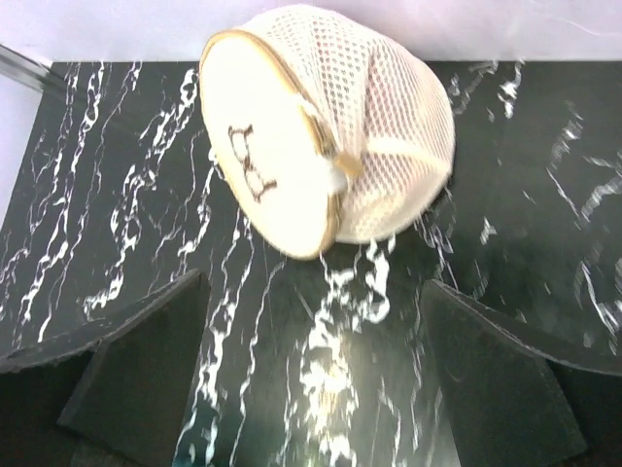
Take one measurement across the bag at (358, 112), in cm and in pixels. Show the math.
Actual span: about 17.9 cm
Edge pixels: (218, 163), (440, 83)
Span in the image = sqrt((440 - 218)^2 + (163 - 83)^2) = 236 px
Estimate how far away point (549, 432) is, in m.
0.067
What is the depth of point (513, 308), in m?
0.257
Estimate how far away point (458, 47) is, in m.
0.288
